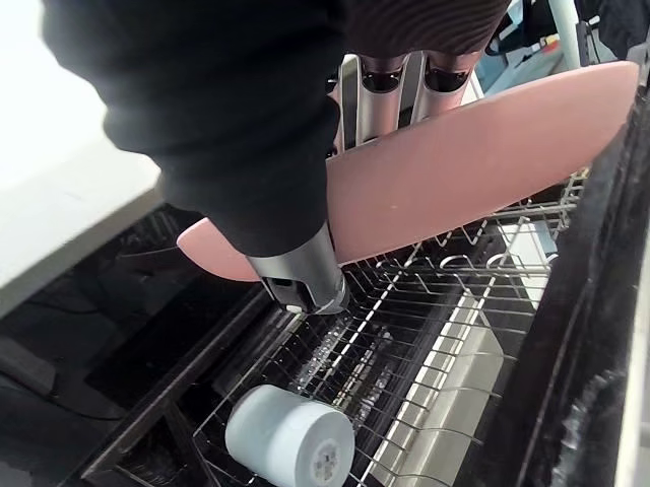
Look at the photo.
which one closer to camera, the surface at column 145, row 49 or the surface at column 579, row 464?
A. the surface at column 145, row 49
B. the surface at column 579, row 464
A.
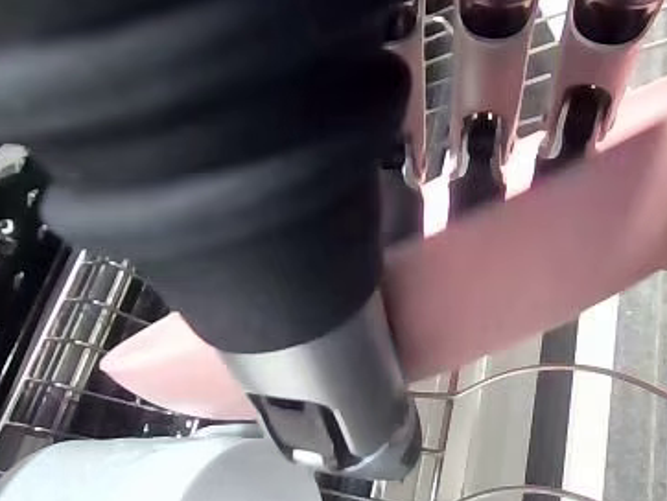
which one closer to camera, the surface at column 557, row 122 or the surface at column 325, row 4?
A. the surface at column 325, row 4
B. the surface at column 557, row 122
A.
